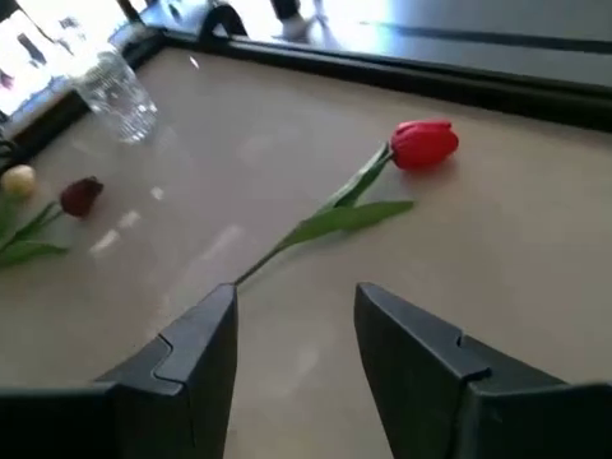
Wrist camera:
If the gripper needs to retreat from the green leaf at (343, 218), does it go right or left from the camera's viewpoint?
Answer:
Left
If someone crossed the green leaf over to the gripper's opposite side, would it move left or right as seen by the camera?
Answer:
Left
